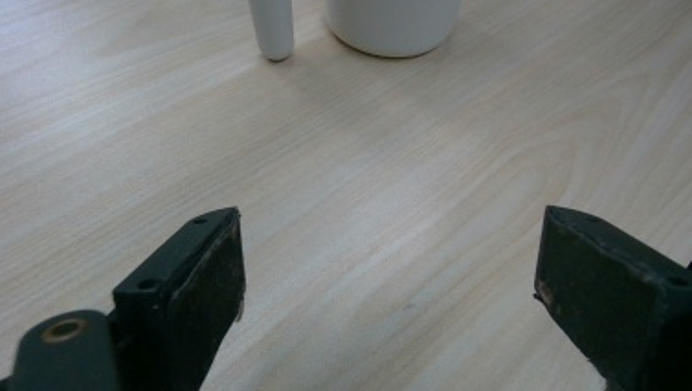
Q: The point at (x=626, y=87): less than 100 mm from camera? Write 1 for yes and 0 for no.
A: 0
Q: Estimate the distance from the camera to the point at (x=687, y=323). Give it in mm.
A: 60 mm.
Q: distance from camera to the point at (x=654, y=15), in mm?
A: 241 mm.
Q: What's the range from the camera to the point at (x=542, y=127), in mm?
A: 182 mm.
Q: In terms of distance to the camera, which is greater: the point at (x=648, y=136) or the point at (x=103, y=322)?
A: The point at (x=648, y=136).
Q: What depth would a depth sensor at the camera report for the point at (x=107, y=41), in mm?
A: 203 mm.
Q: In three-dimensional space, how far apart are the point at (x=654, y=15) and the point at (x=542, y=127), in mm?
A: 141 mm.
Q: What's the spatial distance between the point at (x=103, y=322) and the point at (x=626, y=87), in mm?
A: 242 mm.
